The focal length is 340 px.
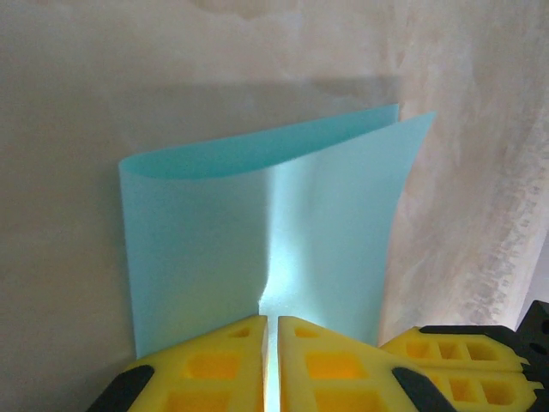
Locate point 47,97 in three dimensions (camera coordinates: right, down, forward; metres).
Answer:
(-0.032, -0.016, 0.048)

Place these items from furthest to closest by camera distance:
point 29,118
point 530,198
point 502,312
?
point 502,312 → point 530,198 → point 29,118

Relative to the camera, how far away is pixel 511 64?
183 mm

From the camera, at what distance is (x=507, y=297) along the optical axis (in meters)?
0.400

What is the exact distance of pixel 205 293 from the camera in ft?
0.249

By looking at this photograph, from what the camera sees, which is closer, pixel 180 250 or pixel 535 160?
pixel 180 250

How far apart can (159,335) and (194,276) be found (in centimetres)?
1.4

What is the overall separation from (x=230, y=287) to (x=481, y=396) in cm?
10.7

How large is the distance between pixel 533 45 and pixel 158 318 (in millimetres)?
255

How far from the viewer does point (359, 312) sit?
0.135 m

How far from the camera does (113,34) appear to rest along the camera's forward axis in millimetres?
51

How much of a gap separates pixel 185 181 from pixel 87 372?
40mm

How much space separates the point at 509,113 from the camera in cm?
20.6

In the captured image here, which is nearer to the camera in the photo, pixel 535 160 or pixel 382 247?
pixel 382 247

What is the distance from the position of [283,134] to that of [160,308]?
0.155ft

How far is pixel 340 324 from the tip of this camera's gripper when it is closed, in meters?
0.042

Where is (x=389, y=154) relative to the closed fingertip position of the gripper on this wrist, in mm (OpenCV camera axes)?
(40, -53, 21)

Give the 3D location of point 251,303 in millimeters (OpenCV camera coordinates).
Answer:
(-4, 25, 88)

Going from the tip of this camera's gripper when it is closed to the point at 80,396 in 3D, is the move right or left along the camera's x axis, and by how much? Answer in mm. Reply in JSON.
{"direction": "left", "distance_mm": 36}

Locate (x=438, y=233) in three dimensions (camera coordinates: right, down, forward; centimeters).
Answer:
(8.8, 1.3, 17.3)

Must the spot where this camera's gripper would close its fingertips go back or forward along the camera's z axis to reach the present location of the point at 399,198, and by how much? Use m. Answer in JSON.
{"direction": "forward", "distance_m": 0.038}

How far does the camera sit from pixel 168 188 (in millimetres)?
63

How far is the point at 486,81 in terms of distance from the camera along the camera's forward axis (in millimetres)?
165

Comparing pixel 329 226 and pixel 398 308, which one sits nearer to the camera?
pixel 329 226

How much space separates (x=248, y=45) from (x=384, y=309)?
12.8 cm

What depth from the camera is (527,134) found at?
0.828ft

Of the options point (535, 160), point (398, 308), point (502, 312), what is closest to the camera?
point (398, 308)
